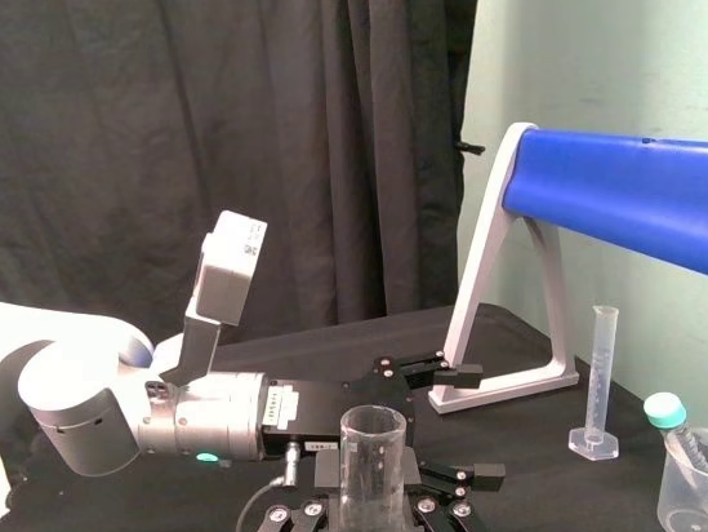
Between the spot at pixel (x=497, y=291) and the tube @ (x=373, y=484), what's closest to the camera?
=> tube @ (x=373, y=484)
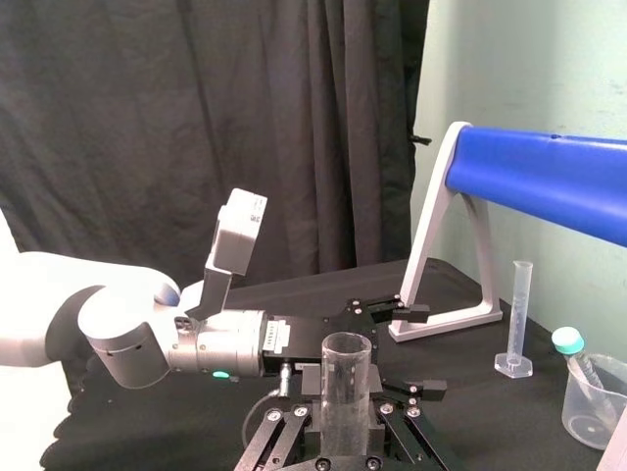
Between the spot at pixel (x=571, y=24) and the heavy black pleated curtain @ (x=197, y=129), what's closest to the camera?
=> spot at pixel (x=571, y=24)
